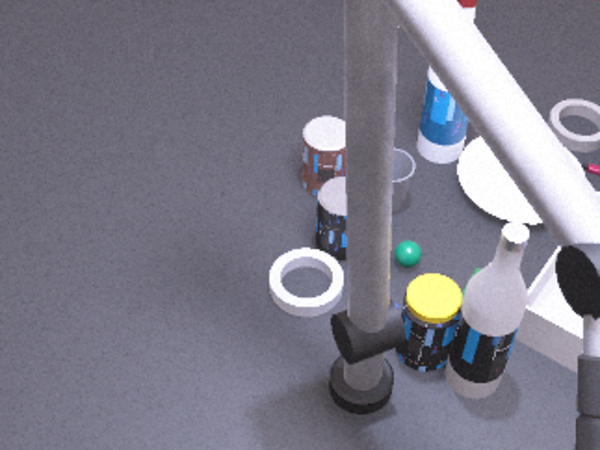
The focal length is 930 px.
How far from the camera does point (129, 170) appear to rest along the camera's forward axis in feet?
4.91

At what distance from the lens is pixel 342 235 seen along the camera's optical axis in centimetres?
133.2

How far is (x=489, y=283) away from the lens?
1.08 meters

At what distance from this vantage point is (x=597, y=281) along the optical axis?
2.350 feet

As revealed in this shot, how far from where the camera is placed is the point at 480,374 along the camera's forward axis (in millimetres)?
1185

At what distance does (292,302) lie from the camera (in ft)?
4.27

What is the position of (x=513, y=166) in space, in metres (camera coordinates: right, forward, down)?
(0.174, 0.755, -0.048)

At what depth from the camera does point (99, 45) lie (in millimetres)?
1693

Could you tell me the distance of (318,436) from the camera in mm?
1193

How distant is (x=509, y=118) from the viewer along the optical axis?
749mm
